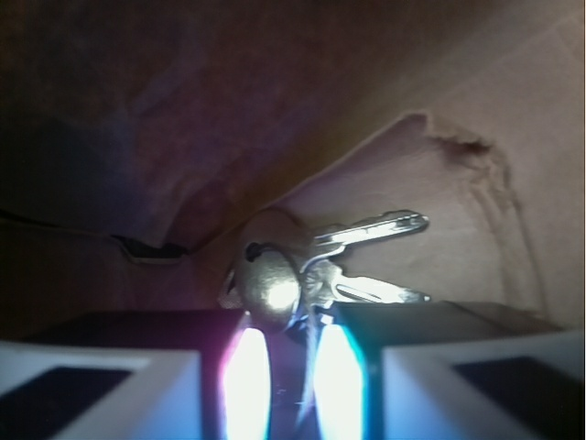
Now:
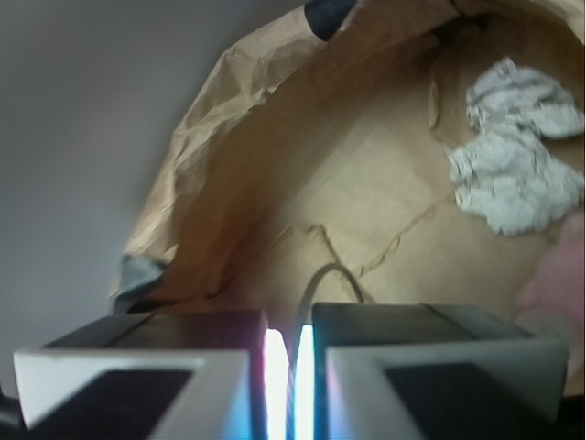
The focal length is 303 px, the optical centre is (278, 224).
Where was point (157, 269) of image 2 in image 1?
moved
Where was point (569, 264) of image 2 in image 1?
out of view
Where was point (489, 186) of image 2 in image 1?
out of view
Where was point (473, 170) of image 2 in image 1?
out of view
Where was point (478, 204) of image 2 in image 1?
out of view
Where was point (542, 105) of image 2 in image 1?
out of view
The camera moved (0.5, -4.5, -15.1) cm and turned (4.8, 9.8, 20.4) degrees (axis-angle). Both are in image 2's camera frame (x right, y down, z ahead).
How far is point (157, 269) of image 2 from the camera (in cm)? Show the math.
Match in image 1: it moved, so can't triangulate
Estimated depth ≈ 13.9 cm
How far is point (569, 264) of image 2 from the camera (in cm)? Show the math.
Match in image 1: out of view, so can't triangulate
Estimated depth ≈ 12.6 cm
